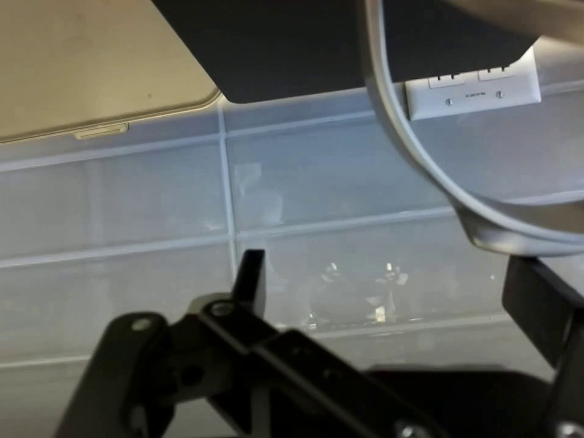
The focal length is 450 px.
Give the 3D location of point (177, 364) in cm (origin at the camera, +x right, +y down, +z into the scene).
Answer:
(-2.9, 3.6, 11.2)

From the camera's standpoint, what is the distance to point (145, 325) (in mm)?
107

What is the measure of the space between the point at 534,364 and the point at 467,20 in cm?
31.4

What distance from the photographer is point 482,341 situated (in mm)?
409

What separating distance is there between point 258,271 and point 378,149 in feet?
1.066

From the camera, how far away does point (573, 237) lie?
0.127 meters

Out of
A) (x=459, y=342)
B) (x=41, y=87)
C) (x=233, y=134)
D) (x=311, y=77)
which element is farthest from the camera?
(x=233, y=134)

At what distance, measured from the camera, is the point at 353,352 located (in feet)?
1.398

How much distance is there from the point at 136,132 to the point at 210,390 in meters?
0.404

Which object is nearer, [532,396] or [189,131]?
[532,396]

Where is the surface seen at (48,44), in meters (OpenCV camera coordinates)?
(-0.185, -0.133, 0.344)

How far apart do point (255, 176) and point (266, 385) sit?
37.0cm

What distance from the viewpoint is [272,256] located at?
44.4 cm

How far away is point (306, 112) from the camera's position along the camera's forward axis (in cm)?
45.1

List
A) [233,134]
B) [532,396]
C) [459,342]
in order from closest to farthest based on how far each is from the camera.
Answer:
[532,396], [459,342], [233,134]

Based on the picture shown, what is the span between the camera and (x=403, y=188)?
0.433 m

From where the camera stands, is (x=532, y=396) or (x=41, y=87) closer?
(x=532, y=396)

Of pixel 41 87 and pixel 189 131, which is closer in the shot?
pixel 41 87

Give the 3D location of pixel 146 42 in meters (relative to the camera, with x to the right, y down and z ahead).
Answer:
(-0.107, -0.130, 0.333)

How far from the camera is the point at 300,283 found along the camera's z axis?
1.438 ft

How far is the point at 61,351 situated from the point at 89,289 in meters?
0.070

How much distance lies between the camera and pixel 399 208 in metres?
0.432

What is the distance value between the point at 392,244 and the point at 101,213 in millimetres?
300
